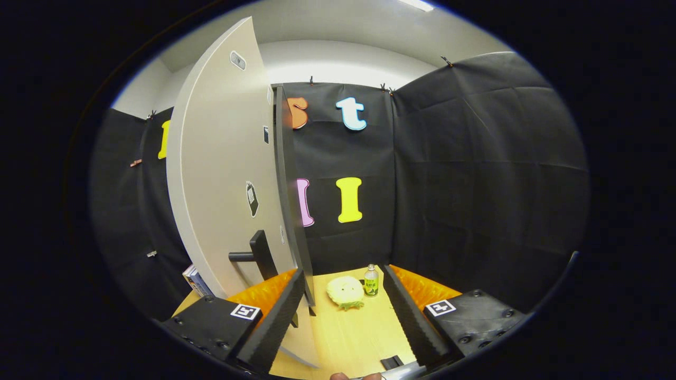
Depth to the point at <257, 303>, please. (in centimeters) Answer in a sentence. The camera is separated from the point at <257, 303> by 7.8 centimeters.
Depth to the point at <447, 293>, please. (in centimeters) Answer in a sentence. The camera is separated from the point at <447, 293> by 7.8 centimeters.
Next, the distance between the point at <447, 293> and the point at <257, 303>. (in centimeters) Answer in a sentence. The point at <257, 303> lies at a distance from the point at <447, 293> of about 11.9 centimeters.
